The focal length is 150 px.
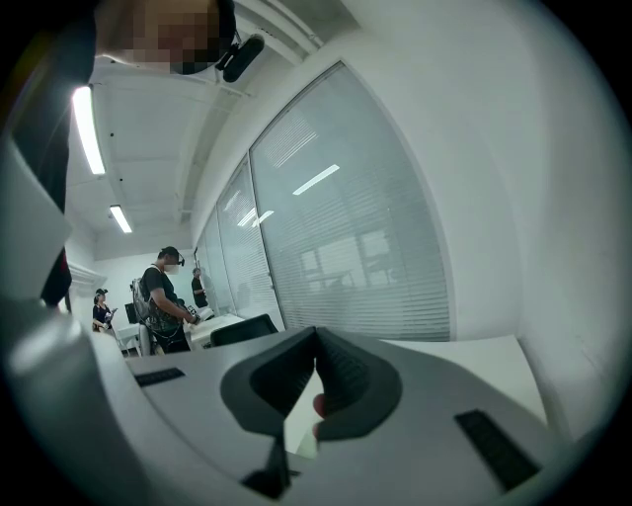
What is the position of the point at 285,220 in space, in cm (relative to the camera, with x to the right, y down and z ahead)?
(-21.3, -20.6, 95.3)

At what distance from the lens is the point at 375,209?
608 millimetres

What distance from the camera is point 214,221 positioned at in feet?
6.251

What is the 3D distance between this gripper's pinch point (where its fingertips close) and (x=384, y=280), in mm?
593

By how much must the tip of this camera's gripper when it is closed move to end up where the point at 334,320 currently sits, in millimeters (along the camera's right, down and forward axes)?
(97, 334, 692)

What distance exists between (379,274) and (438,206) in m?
0.363

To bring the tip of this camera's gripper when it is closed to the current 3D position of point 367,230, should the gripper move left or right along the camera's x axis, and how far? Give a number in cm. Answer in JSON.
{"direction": "right", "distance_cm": 22.7}

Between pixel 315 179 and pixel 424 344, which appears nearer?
pixel 424 344

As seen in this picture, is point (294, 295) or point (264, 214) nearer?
point (294, 295)

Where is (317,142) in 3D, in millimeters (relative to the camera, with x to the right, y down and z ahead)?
(-5, -628, 744)

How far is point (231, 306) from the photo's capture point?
1811 mm

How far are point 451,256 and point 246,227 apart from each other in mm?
1440

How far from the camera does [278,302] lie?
108.6 centimetres

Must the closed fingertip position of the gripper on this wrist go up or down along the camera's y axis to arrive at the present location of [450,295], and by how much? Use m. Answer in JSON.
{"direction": "down", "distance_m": 0.112}

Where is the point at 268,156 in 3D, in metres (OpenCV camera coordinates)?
(-0.394, -0.751, 1.021)

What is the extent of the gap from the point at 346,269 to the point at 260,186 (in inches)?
37.16

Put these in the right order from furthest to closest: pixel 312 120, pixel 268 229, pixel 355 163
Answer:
pixel 268 229 > pixel 312 120 > pixel 355 163

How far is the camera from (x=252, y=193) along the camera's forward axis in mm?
1163

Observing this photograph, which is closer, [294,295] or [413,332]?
[413,332]

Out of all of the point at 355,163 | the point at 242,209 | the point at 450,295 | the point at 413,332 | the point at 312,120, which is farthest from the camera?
the point at 242,209

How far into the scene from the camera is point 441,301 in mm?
471

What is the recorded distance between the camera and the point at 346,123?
0.625m

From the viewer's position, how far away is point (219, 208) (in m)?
1.731

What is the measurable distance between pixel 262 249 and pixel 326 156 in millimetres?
813

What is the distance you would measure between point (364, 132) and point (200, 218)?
3.153 m

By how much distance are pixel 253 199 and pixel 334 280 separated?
3.114 ft

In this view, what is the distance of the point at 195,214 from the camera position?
2893mm
